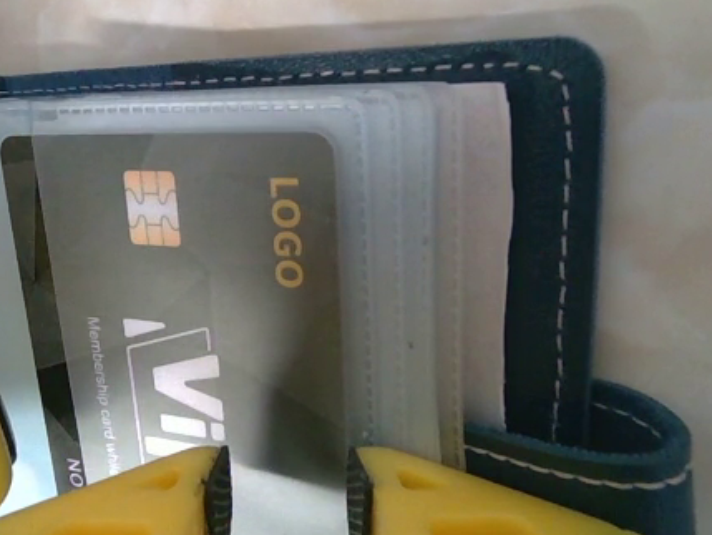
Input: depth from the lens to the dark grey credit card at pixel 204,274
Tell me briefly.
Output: About 9.2 centimetres from the camera.
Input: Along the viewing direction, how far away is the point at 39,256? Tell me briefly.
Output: 10.6 centimetres.
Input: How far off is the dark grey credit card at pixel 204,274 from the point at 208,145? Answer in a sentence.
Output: The distance is about 1.9 centimetres.
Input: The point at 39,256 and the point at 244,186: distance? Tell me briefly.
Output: Roughly 4.5 centimetres.
